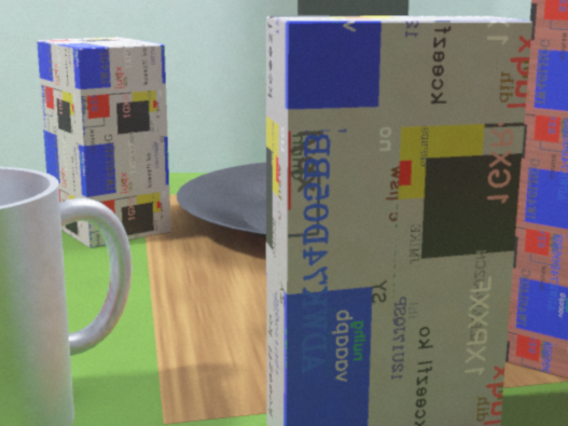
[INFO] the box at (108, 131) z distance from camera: 0.57 meters.
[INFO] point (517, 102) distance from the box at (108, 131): 0.34 meters.
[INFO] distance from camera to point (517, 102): 0.30 meters.
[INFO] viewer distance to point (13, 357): 0.31 meters.
